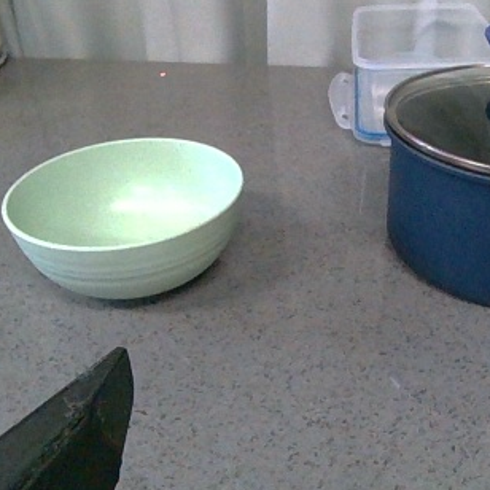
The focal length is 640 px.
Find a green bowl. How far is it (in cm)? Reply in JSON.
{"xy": [124, 217], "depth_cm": 41.8}
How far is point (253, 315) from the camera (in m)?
0.351
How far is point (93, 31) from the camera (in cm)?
75.7
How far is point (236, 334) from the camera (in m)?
0.337
